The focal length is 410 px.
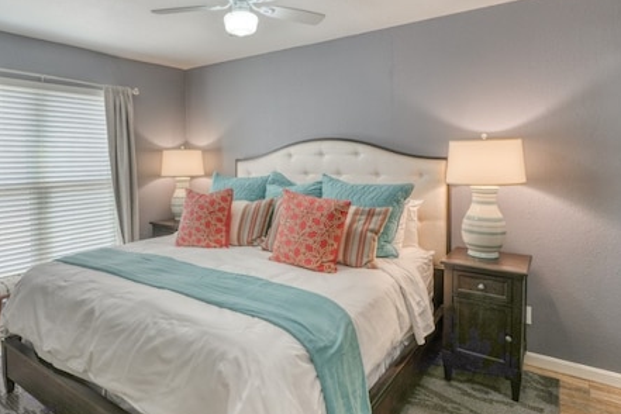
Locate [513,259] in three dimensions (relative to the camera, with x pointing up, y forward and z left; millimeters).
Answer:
(-320, 2797, -1262)

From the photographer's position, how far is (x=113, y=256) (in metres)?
2.51

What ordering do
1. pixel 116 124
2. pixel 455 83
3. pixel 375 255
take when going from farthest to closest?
1. pixel 116 124
2. pixel 455 83
3. pixel 375 255

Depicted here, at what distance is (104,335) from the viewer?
5.86 ft

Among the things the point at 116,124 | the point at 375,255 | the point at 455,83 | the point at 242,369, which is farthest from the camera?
the point at 116,124

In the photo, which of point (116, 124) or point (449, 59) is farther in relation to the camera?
point (116, 124)

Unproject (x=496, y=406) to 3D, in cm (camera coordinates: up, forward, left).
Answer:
(-110, 255, -102)

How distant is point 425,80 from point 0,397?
3530 mm

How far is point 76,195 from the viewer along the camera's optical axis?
3683 mm

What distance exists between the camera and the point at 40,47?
3.25 meters

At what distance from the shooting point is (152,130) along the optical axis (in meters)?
4.29

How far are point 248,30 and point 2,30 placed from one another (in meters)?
2.33

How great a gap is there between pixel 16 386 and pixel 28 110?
7.09 ft

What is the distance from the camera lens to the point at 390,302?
226 centimetres

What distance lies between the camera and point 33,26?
2.91 metres

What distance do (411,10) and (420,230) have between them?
5.30ft

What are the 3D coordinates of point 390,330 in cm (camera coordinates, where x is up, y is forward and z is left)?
(-61, 218, -39)

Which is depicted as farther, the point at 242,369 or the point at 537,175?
the point at 537,175

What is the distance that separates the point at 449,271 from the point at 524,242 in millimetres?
686

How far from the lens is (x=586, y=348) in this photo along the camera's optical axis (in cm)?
289

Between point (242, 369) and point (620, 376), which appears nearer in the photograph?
point (242, 369)

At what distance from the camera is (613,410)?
2.58 meters

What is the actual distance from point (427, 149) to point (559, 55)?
1019 millimetres
